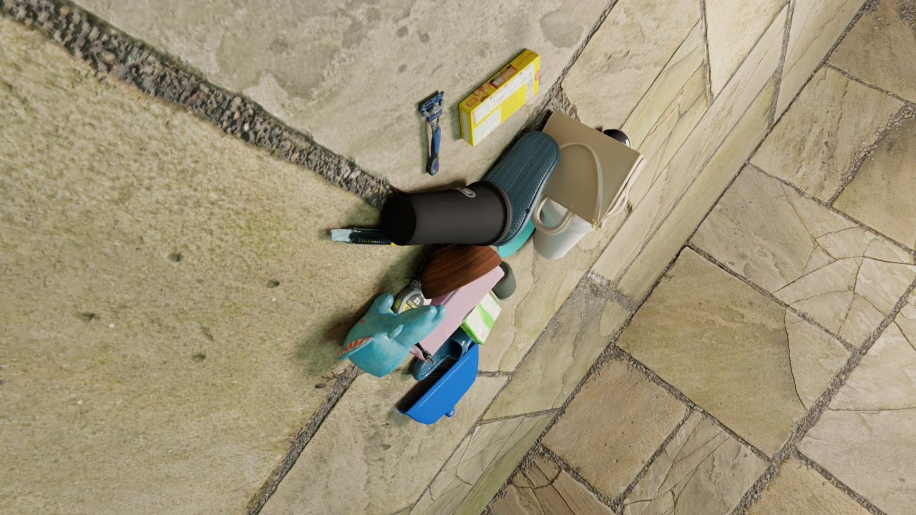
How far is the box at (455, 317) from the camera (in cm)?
123.1
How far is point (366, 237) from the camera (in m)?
0.930
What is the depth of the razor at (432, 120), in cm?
91.3
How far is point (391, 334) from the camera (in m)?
1.002
